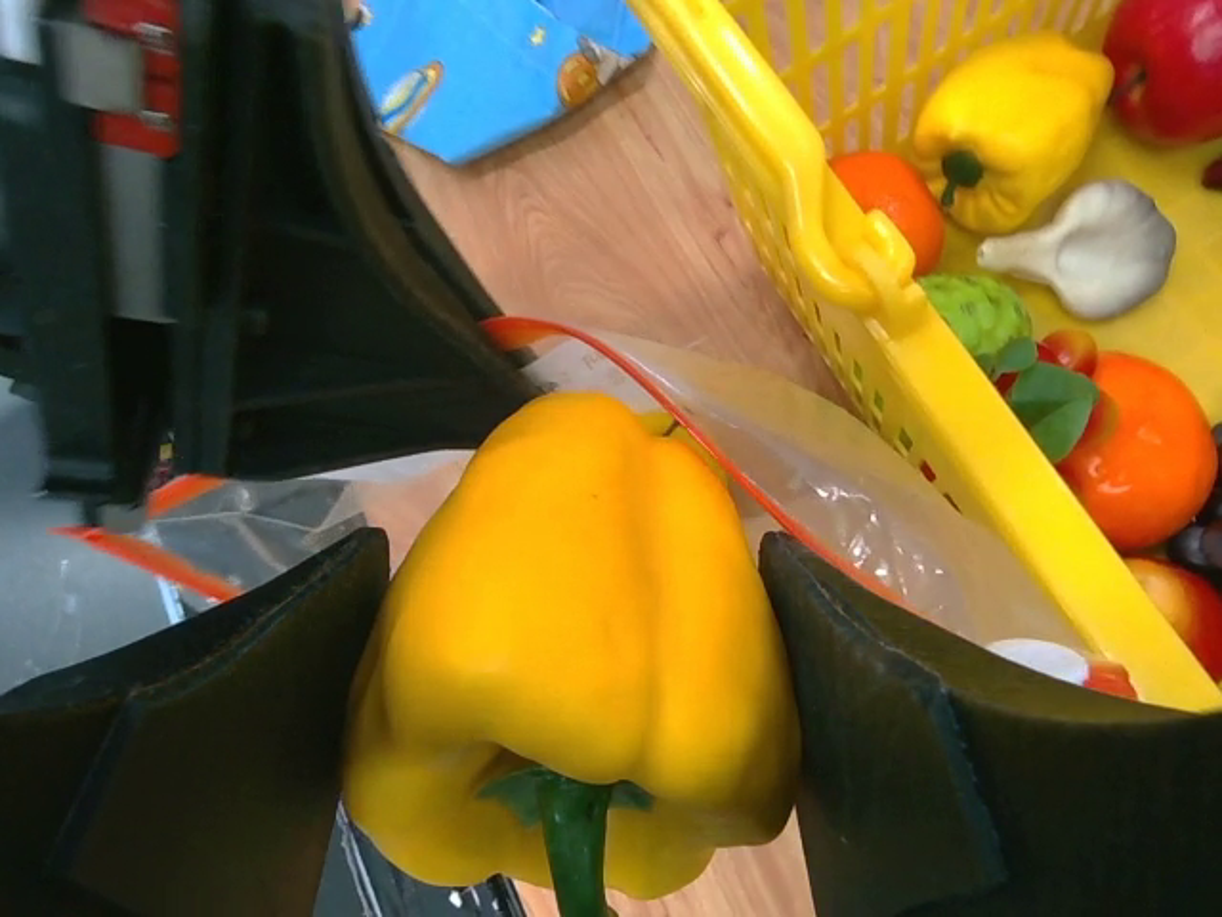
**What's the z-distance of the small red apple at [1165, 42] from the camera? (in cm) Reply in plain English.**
The range from the camera to the small red apple at [1165, 42] is 31.0 cm.

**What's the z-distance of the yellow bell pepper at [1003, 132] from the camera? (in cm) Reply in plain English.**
The range from the camera to the yellow bell pepper at [1003, 132] is 31.3 cm.

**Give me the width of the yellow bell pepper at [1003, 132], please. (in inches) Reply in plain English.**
Measured across, the yellow bell pepper at [1003, 132] comes to 3.4 in.

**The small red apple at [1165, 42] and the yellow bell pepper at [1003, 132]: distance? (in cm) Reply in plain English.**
A string stretched from the small red apple at [1165, 42] to the yellow bell pepper at [1003, 132] would measure 7.5 cm.

